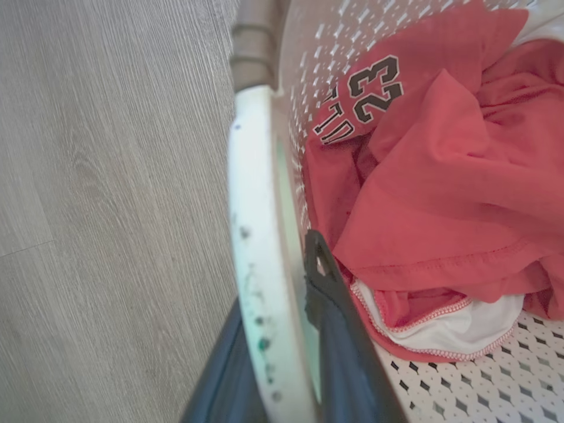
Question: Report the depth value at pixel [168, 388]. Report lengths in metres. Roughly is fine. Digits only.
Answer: 0.41

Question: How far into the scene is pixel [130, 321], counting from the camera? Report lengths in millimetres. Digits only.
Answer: 399

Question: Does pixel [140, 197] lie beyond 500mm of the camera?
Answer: No

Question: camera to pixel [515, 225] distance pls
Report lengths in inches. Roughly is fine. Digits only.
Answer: 5

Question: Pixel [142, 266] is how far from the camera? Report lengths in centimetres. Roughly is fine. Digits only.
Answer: 39

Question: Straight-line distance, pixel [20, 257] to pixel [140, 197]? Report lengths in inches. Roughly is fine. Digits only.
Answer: 7

